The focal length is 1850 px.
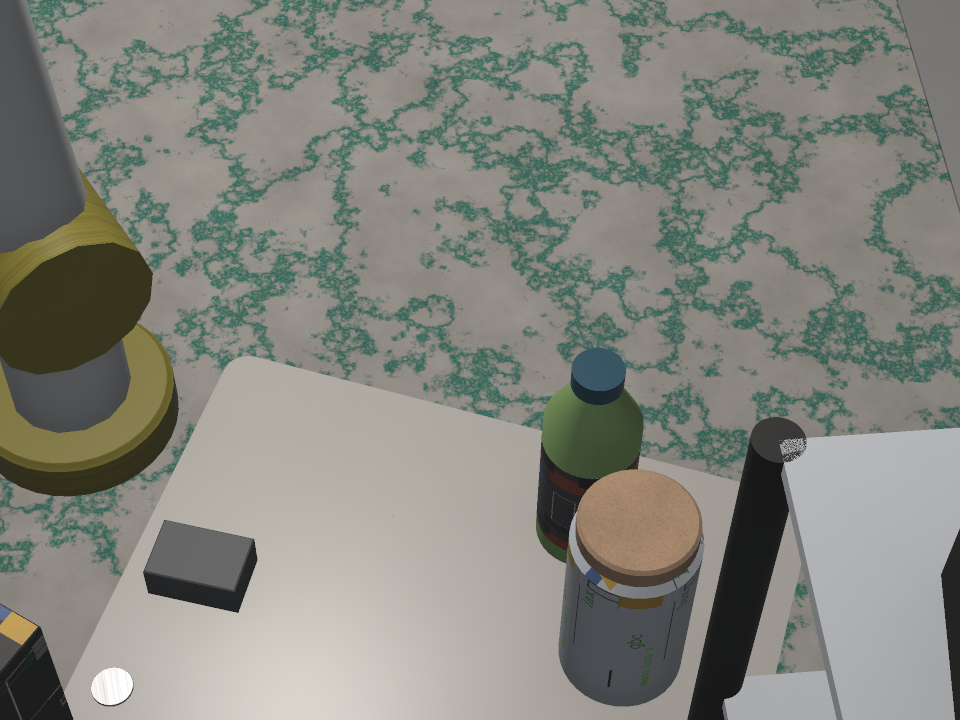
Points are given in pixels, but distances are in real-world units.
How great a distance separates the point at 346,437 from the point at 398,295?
124 mm

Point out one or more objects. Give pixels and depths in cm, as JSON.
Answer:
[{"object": "bottle", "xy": [584, 442], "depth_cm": 103.6}, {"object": "jar", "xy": [629, 586], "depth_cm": 96.9}]

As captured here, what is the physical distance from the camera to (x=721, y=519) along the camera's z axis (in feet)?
3.782

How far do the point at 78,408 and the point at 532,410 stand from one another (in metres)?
0.290

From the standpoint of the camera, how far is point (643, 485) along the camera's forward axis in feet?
3.243

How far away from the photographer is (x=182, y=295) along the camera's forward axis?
1.260 m

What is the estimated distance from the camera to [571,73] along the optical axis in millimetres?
1397

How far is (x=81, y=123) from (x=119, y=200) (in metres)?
0.084

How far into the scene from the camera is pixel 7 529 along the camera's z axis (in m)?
1.144

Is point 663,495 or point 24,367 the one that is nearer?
point 663,495

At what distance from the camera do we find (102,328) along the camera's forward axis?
106.5 centimetres

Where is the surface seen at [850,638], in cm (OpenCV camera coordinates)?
(13.1, 9.9, 65.5)

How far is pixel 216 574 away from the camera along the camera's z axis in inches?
43.06

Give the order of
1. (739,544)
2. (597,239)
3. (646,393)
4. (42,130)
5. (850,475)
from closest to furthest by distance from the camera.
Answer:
(850,475), (739,544), (42,130), (646,393), (597,239)

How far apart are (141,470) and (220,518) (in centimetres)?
6.2

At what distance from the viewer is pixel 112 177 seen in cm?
132.6

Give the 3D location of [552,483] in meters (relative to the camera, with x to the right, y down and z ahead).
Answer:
(0.042, 0.072, 1.077)

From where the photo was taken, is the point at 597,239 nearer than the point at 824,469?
No
